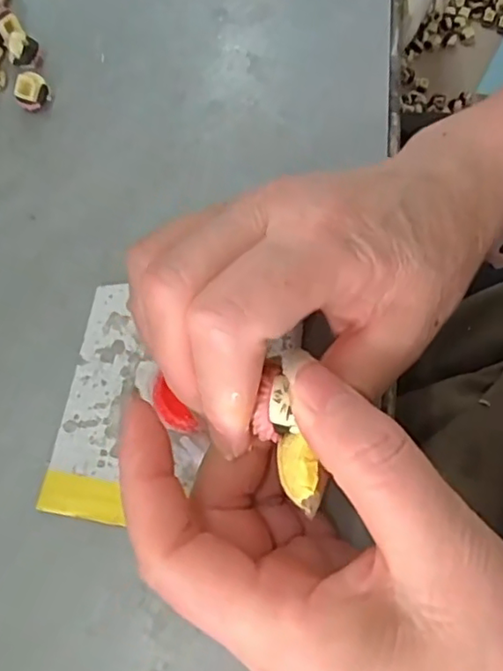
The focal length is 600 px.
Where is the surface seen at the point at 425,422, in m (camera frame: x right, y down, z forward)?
(0.098, 0.049, 0.341)

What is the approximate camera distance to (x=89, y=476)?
0.23m

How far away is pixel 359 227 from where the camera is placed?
16.3cm

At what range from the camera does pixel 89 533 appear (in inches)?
8.69

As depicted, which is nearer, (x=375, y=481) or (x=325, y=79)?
(x=375, y=481)

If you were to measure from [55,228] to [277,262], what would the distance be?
151 millimetres

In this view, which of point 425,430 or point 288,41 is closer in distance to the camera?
point 288,41

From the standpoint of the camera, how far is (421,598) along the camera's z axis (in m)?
0.15

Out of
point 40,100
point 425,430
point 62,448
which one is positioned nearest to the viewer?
point 62,448

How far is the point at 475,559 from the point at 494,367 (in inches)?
9.30

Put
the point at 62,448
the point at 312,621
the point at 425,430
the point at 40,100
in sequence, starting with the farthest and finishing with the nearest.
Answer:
the point at 425,430 > the point at 40,100 > the point at 62,448 > the point at 312,621

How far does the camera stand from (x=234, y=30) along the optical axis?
11.74 inches

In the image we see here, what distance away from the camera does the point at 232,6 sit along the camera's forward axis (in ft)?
1.00

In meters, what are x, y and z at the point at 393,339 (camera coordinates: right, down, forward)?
(0.042, 0.001, 0.178)

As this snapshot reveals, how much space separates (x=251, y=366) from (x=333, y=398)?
2.4 cm

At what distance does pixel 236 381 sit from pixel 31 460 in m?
0.12

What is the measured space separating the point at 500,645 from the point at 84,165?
0.808ft

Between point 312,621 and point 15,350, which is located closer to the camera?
point 312,621

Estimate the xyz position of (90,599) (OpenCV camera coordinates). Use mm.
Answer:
(-56, 92, 213)

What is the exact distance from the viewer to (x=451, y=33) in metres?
0.68

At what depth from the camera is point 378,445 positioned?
15.0 centimetres

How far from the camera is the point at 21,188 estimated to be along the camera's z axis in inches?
10.81

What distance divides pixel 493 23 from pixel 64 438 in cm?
70.3
